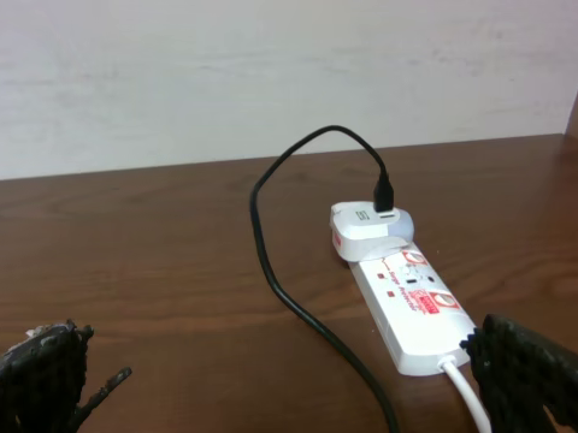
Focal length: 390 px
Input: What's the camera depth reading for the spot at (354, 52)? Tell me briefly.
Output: That's 56.4 cm.
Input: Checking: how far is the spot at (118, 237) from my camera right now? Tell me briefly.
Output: It's 44.1 cm away.
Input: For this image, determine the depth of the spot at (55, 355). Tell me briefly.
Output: Roughly 8.0 cm.
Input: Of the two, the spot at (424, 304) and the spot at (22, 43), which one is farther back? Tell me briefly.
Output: The farther one is the spot at (22, 43).
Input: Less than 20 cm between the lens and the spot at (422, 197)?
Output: No
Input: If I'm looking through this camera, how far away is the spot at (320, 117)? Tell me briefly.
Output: Depth: 60.8 cm.
